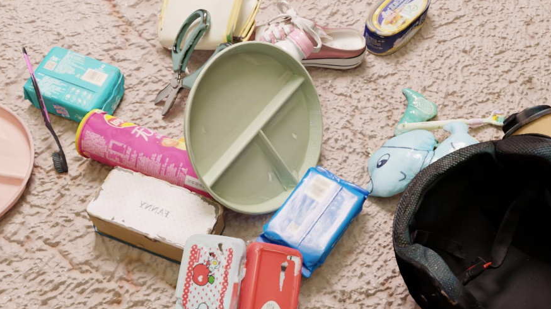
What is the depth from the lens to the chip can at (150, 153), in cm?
81.1
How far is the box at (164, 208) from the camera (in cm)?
77.6
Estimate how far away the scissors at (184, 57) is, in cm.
84.9
